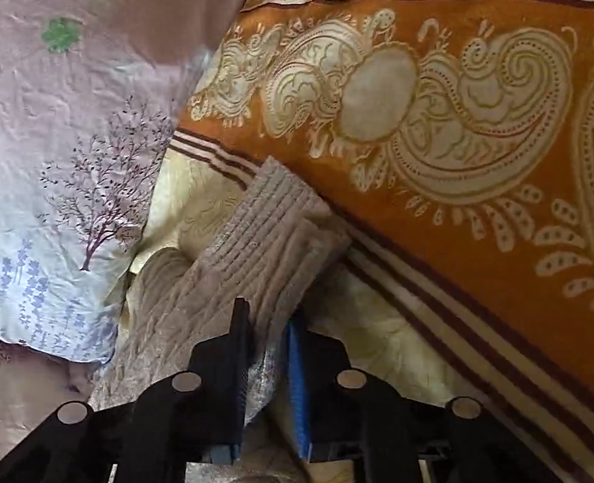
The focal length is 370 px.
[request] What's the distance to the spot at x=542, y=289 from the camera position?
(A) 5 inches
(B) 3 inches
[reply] (B)
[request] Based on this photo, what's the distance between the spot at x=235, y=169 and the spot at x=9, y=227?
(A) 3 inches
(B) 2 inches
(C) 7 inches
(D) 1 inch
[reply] (C)
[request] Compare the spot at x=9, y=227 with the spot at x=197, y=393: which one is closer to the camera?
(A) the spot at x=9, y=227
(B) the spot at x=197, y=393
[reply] (B)
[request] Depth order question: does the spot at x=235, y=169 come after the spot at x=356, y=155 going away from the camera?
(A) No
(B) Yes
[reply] (B)
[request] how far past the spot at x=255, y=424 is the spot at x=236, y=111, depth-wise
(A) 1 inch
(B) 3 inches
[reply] (B)
